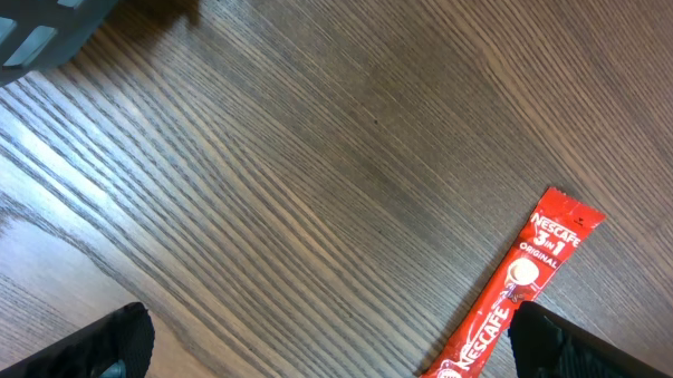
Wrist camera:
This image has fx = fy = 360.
Quick sanity check: the spot at pixel x=569, y=194 more than 16 in out from the camera? Answer yes or no.

no

the camera and the spot at pixel x=345, y=139 less than 4 in apart? Answer yes or no.

no

From where this photo was taken, how far away is the spot at pixel x=144, y=113? Report lengths in inches. Leave out the unit.

7.7

how far away is the spot at pixel x=345, y=139 from the spot at pixel x=286, y=78
Report lengths in inches. Leave out the unit.

1.8

Does the gap between the lens and the spot at pixel x=374, y=230 exceed 4 in? Answer yes or no.

yes

Measure the spot at pixel x=291, y=261 to the spot at pixel x=144, y=113, straight line. Report lengths in inches. Leave out the unit.

4.6

What's the camera depth reading for the spot at pixel x=291, y=261? Report lengths in inches. Leave out the unit.

8.7

the depth at the spot at pixel x=286, y=78? Report lengths in inches. Leave out the unit.

7.7

